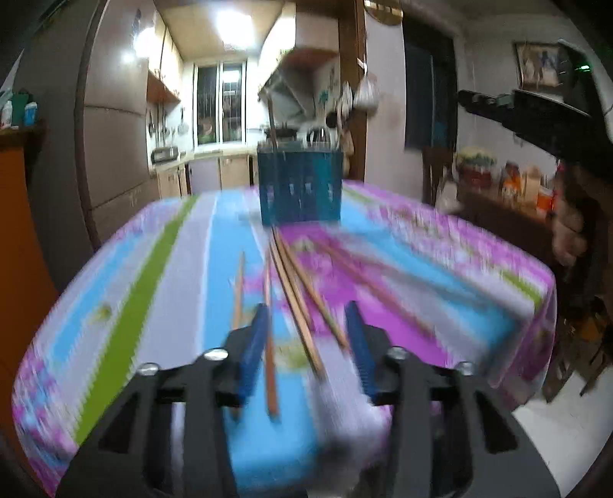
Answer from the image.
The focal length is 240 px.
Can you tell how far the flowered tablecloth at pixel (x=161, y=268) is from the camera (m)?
0.296 meters
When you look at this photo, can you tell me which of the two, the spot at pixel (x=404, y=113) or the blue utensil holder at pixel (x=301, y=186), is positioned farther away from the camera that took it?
The spot at pixel (x=404, y=113)
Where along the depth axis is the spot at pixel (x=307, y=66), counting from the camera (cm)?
163.0 centimeters
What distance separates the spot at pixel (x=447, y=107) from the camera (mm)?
1565 millimeters
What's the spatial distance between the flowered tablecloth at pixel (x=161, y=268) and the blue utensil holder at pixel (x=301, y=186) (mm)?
250 millimeters
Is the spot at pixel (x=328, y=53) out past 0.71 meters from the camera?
Yes
